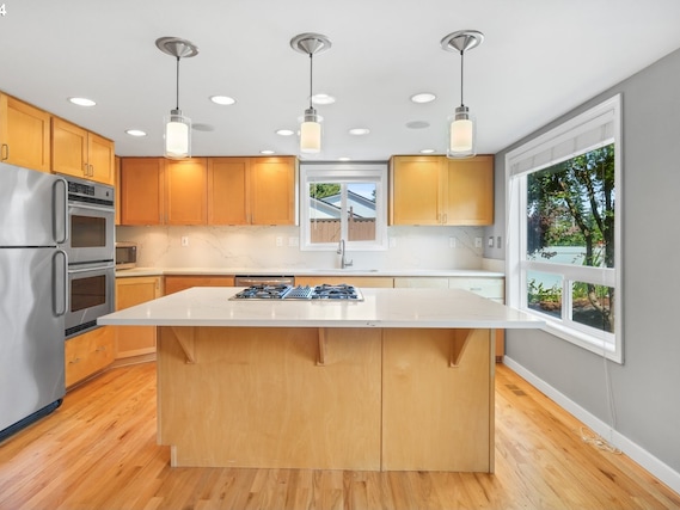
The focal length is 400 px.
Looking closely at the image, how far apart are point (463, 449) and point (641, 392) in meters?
1.02

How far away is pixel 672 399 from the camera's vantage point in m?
1.95

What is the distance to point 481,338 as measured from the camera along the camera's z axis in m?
2.01

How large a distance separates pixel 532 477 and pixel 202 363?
5.74 feet

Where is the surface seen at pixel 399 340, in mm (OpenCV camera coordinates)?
(299, 431, 2003)

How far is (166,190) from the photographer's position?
425 cm

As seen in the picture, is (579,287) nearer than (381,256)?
Yes

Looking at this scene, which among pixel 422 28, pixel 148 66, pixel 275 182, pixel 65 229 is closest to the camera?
pixel 422 28

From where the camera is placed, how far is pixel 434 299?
7.10ft

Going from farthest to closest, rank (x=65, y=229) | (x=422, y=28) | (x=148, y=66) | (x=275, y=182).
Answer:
(x=275, y=182)
(x=65, y=229)
(x=148, y=66)
(x=422, y=28)

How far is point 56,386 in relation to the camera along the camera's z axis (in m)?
2.72

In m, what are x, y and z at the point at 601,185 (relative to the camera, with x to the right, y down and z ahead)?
(1.69, -0.45, 2.60)

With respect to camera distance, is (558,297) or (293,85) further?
(558,297)

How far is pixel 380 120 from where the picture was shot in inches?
119

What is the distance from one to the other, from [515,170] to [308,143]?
8.27 feet

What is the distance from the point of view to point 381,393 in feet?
6.64

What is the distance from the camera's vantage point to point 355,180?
4565mm

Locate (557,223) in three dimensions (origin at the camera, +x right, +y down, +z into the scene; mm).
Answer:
(1685, -240, 3119)

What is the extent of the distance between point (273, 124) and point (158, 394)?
210cm

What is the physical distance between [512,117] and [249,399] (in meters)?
2.63

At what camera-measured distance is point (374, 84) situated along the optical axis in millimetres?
2370

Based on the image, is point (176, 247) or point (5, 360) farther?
point (176, 247)

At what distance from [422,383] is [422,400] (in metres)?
0.08
